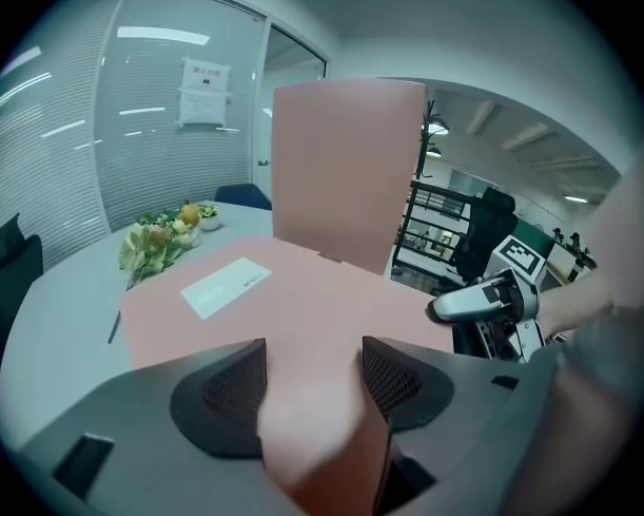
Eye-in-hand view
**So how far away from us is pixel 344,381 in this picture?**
about 3.4 inches

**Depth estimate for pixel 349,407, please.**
about 2.8 inches

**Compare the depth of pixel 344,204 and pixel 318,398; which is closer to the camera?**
pixel 318,398

